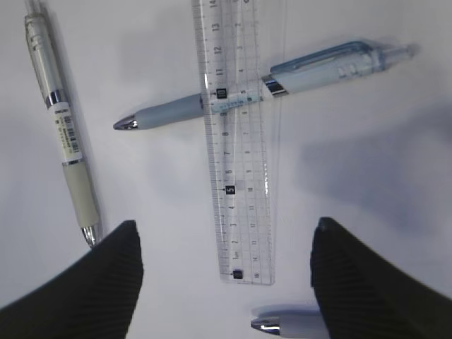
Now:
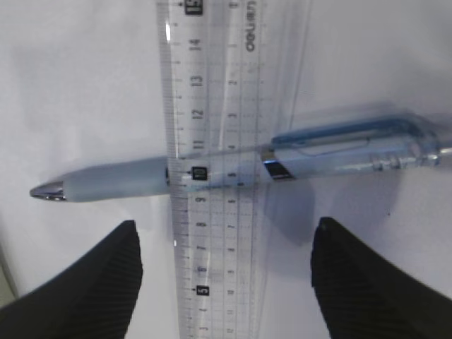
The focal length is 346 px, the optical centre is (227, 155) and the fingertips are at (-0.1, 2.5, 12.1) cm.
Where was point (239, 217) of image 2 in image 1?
[250, 125]
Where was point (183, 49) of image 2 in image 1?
[206, 7]
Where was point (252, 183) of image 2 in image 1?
[257, 96]
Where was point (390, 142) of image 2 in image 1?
[349, 57]
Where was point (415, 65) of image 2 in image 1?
out of view
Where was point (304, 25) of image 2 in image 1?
out of view
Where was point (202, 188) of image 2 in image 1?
[224, 105]
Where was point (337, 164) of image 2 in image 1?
[315, 77]
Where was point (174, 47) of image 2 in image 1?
[201, 7]
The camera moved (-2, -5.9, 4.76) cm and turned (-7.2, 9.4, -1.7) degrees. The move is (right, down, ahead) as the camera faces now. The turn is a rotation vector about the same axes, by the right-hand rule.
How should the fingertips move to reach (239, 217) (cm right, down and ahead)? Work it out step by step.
Same point in image 1: (250, 125)
Lens distortion: small
Corrected for the turn = (250, 125) rotated by (7.2, -9.4, 1.7) degrees = (194, 80)
Disparity in y = 80 - 217 = -137 px
Pixels from centre = 80 - 155 = -75 px
Depth = (focal length * move down - pixels from centre * move ahead) / disparity = (346 * (-5.9) - (-75) * 4.76) / (-137) = (-2041.4 - (-357)) / (-137) = -1684.4 / (-137) = 12.3 cm
Right of the camera = (x - centre x) * depth / focal length = (239 - 227) * 12.3 / 346 = 0.4 cm
Down from the camera = (y - centre y) * depth / focal length = (217 - 155) * 12.3 / 346 = 2.2 cm
Offset = (right, down, depth) - fingertips = (0.4, 2.2, 12.3) - (-0.1, 2.5, 12.1) = (0.5, -0.3, 0.2) cm
Between the fingers? yes
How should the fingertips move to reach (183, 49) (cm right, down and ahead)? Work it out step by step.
Same point in image 1: (206, 7)
Lens distortion: small
Corrected for the turn = (206, 7) rotated by (7.2, -9.4, 1.7) degrees = (150, -54)
Disparity in y = -54 - 49 = -103 px
Pixels from centre = -54 - 155 = -209 px
Depth = (focal length * move down - pixels from centre * move ahead) / disparity = (346 * (-5.9) - (-209) * 4.76) / (-103) = (-2041.4 - (-994.84)) / (-103) = -1046.56 / (-103) = 10.2 cm
Right of the camera = (x - centre x) * depth / focal length = (183 - 227) * 10.2 / 346 = -1.3 cm
Down from the camera = (y - centre y) * depth / focal length = (49 - 155) * 10.2 / 346 = -3.1 cm
Offset = (right, down, depth) - fingertips = (-1.3, -3.1, 10.2) - (-0.1, 2.5, 12.1) = (-1.2, -5.6, -1.9) cm
Between the fingers? no
